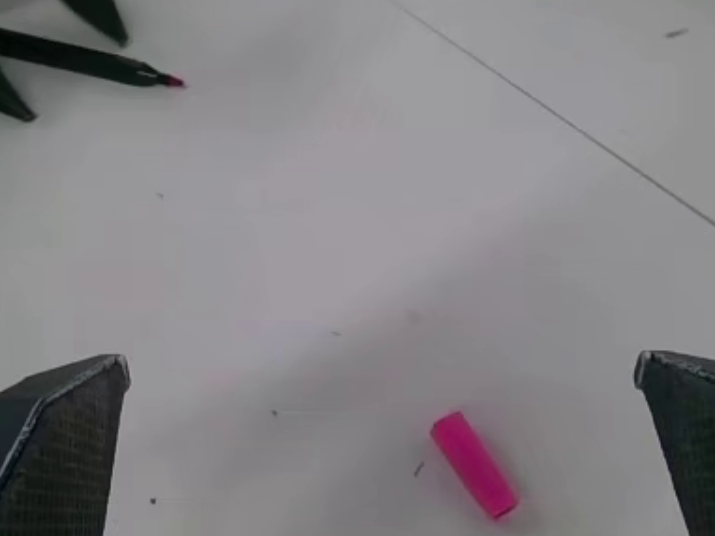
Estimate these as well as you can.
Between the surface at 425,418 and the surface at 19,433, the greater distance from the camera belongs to the surface at 425,418.
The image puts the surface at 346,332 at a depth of 258 millimeters.
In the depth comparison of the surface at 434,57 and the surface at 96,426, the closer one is the surface at 96,426.
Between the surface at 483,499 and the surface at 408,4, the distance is 265 millimeters.
